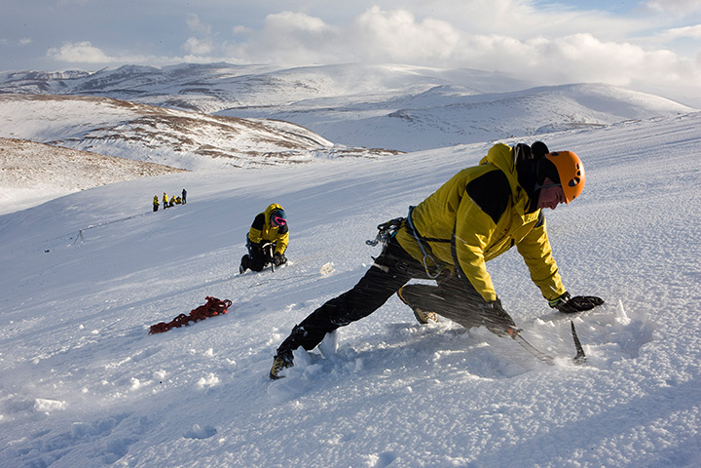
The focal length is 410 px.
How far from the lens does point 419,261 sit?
2.77 m

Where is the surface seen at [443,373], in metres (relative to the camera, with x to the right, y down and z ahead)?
(0.53, 0.80, 2.34)

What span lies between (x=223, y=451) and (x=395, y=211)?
285 inches

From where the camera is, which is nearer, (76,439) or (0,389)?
(76,439)

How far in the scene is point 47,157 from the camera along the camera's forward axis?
1404 inches

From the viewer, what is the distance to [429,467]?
161cm

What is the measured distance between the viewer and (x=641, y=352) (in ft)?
6.89

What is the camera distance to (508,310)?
3117mm

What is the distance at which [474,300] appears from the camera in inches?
95.5

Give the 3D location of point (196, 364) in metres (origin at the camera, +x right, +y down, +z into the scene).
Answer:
(-1.21, 1.02, 3.21)

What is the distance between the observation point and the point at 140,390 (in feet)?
9.55

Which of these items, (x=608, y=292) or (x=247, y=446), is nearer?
(x=247, y=446)

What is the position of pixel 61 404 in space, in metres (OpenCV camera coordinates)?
(-1.98, 1.17, 2.82)

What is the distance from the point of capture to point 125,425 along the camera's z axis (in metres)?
2.46

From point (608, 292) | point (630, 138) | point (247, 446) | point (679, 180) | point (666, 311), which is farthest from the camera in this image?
point (630, 138)

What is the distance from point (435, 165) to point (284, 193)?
19.1 ft

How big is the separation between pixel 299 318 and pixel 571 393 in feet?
8.22

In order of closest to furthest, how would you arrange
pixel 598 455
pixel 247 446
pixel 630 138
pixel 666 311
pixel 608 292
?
pixel 598 455 → pixel 247 446 → pixel 666 311 → pixel 608 292 → pixel 630 138

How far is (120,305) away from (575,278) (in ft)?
19.1

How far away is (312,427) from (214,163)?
43.3m

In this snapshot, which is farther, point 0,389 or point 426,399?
point 0,389

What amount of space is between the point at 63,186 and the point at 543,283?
3773 centimetres

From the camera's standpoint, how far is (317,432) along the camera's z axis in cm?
202
